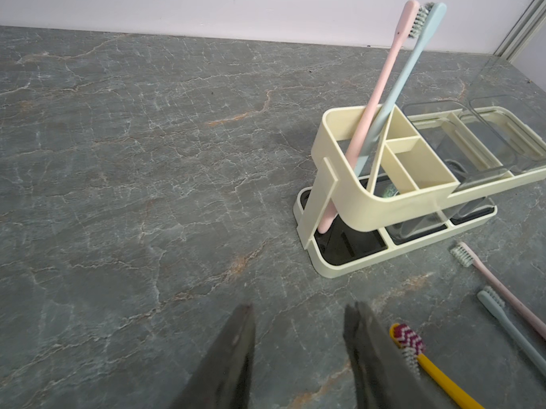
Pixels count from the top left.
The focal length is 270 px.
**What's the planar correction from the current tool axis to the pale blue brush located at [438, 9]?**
In the gripper frame, pointing the fingers straight at the pale blue brush located at [438, 9] calls for a shift of 3.8 inches to the right and 3.7 inches up.

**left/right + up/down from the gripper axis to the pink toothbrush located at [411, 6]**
In the tool frame, pointing the fingers straight at the pink toothbrush located at [411, 6] calls for a shift of 3.0 inches to the right and 3.8 inches up.

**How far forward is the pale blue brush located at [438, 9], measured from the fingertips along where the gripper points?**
The along-axis distance from the fingertips to the pale blue brush located at [438, 9] works out to 5.9 inches.

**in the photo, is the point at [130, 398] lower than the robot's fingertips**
Yes.

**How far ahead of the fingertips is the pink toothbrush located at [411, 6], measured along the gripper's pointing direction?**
To be level with the pink toothbrush located at [411, 6], the gripper must still advance 5.7 inches.

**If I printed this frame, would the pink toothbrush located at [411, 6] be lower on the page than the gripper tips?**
No.

